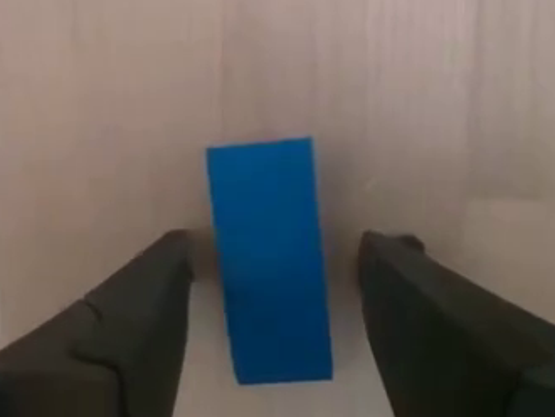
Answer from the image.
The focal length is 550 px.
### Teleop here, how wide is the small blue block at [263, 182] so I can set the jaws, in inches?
~0.7 inches

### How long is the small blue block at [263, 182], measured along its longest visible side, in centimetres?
~4.0 centimetres

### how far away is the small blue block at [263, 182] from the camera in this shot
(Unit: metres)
~0.088 metres

